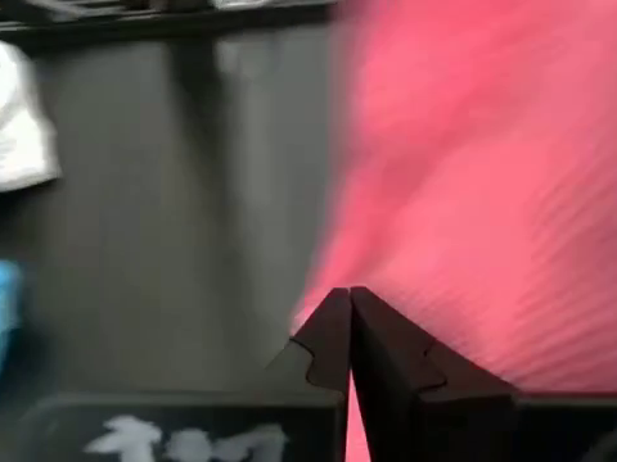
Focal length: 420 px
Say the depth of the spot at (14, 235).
24.5 centimeters.
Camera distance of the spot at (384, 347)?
7.1 centimeters.
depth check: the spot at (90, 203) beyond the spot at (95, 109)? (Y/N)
N.
